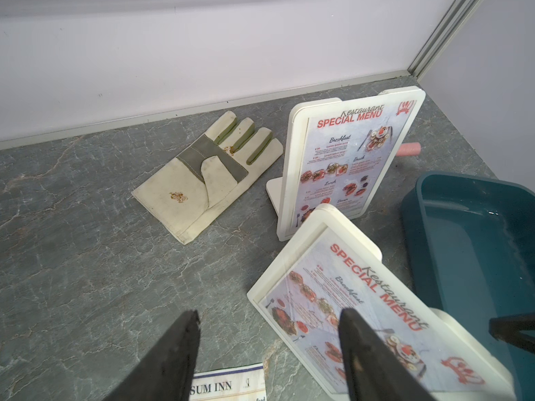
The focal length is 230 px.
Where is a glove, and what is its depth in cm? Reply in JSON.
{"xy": [189, 192], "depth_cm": 39.9}
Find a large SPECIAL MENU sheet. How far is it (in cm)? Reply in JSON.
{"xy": [351, 139], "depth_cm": 27.7}
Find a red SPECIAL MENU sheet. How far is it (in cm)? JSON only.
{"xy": [331, 282], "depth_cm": 19.5}
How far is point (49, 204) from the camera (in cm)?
36.4
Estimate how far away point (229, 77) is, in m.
0.484
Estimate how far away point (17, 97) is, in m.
0.375
